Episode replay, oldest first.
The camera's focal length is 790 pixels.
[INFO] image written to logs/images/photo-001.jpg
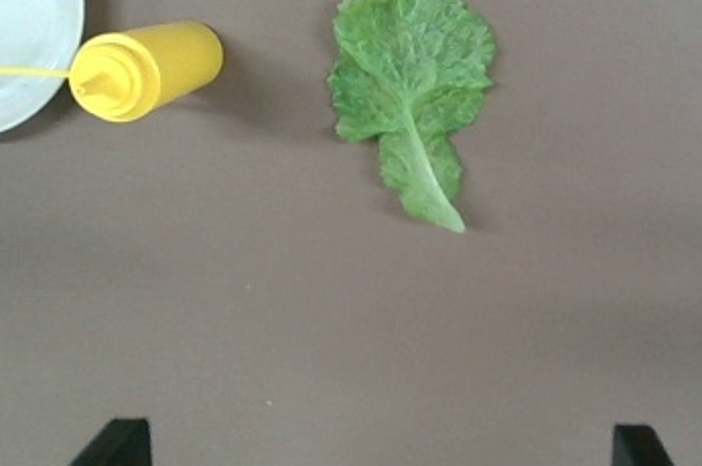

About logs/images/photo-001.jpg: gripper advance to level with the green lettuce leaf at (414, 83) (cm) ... 38
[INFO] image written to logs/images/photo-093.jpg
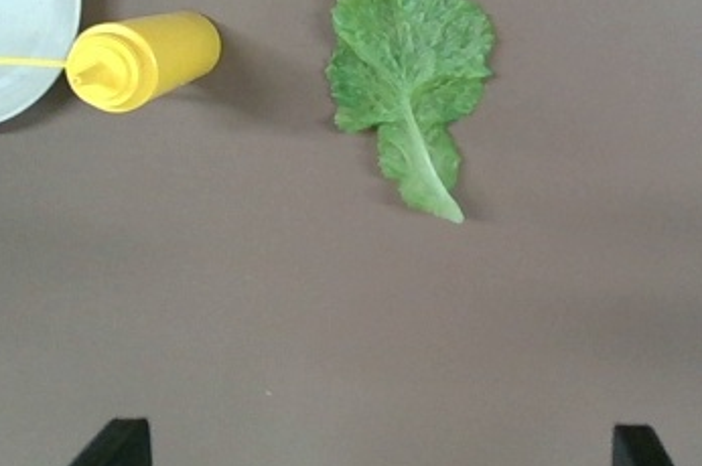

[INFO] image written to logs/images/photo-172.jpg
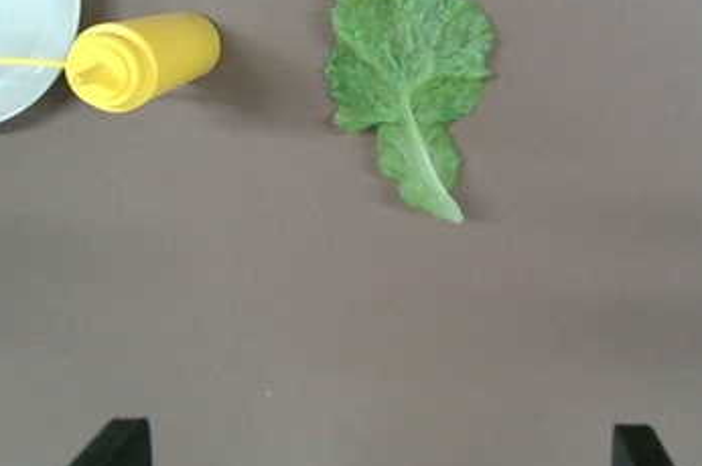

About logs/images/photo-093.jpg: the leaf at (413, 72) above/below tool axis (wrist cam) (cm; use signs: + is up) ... 8
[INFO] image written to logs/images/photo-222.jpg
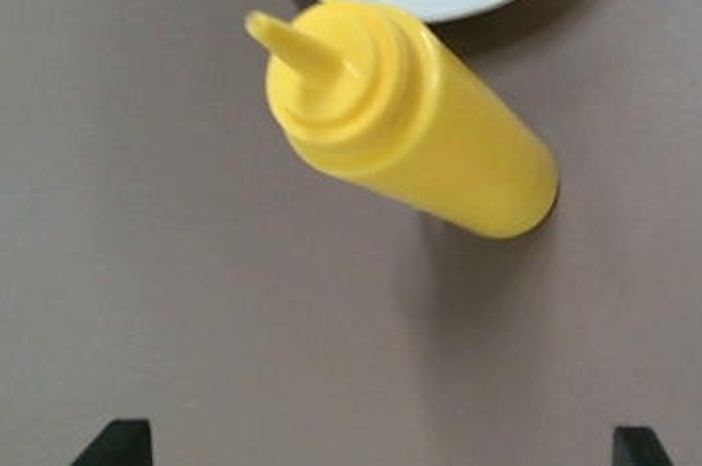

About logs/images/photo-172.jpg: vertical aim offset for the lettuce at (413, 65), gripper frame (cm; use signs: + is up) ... 8
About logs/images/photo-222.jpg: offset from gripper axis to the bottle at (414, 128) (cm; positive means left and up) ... 0, 6
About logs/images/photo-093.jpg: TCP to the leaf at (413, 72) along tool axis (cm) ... 38
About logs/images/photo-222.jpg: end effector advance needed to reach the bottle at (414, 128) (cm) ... 4
